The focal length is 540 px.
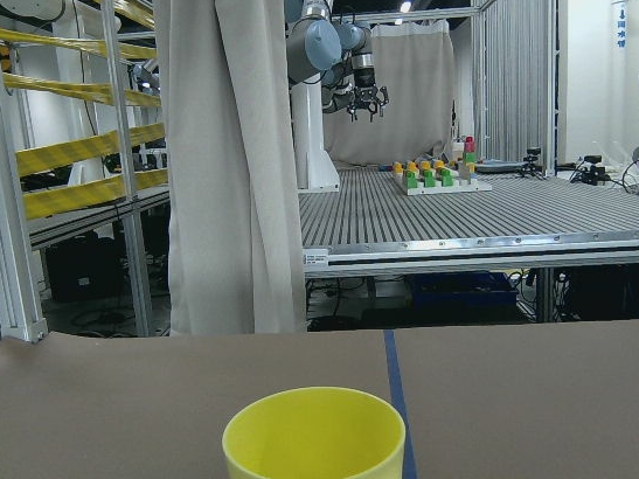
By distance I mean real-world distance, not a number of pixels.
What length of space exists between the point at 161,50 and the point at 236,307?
542 millimetres

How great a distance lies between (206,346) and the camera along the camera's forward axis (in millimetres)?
567

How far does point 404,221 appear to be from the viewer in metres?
1.415

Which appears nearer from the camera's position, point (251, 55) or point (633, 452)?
point (633, 452)

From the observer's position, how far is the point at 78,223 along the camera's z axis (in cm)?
186.4

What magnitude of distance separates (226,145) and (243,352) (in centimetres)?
63.6

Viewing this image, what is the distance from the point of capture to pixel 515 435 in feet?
1.221

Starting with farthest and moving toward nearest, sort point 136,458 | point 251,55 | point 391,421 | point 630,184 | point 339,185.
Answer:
point 339,185, point 630,184, point 251,55, point 136,458, point 391,421

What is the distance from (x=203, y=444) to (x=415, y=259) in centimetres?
82.8

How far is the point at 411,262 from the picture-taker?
114.8 centimetres

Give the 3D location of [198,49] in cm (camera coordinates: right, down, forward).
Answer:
(-23.5, -36.8, 105.8)

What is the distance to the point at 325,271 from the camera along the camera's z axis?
1160 millimetres

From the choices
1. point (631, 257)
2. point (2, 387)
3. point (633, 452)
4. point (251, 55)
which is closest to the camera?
point (633, 452)

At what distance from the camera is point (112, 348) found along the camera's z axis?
57.9cm

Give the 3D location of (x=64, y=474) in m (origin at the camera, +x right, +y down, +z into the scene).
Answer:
(-0.169, 0.156, 0.363)

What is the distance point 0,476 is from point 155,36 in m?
0.921

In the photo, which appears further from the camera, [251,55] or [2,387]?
[251,55]

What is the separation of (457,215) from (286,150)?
55.7cm

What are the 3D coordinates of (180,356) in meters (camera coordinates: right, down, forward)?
(-0.139, 0.117, 0.546)

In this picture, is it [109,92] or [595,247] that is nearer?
[595,247]

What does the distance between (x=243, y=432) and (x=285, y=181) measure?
880mm

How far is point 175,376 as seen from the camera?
0.501 m

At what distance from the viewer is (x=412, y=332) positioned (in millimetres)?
569
